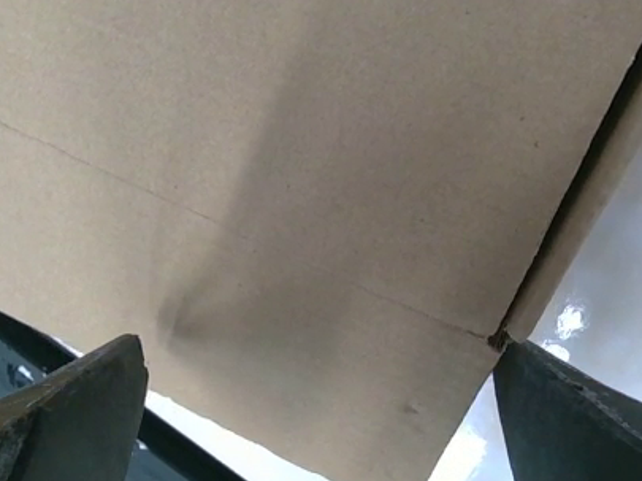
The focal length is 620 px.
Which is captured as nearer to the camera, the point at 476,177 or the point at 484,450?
the point at 476,177

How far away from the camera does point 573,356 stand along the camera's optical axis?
7.29 inches

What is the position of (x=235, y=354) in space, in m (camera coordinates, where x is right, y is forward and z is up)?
(-0.021, 0.155, -0.029)

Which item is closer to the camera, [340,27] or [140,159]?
[340,27]

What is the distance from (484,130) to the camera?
120 millimetres

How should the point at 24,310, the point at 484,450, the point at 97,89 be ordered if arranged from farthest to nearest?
the point at 484,450
the point at 24,310
the point at 97,89

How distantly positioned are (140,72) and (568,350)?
0.142m

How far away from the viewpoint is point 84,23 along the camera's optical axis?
0.141 metres

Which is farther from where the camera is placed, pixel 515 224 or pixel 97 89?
pixel 97 89

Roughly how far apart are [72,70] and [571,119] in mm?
110

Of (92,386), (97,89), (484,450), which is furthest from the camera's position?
(484,450)

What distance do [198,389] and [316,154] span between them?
0.235ft

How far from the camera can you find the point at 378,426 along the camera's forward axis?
5.85 inches

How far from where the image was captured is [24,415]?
9.2 cm

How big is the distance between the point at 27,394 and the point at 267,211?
0.200ft

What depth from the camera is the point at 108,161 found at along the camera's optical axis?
0.150 m

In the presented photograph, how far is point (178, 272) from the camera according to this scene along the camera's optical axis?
153 mm

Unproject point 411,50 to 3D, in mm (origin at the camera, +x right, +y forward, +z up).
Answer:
(17, 120, 36)

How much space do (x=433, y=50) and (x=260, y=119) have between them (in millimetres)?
39

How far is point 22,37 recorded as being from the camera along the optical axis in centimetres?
14.7

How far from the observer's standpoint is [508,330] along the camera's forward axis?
0.132 m

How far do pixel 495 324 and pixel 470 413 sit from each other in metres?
0.087

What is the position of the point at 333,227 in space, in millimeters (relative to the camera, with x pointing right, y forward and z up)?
(3, 136, 3)
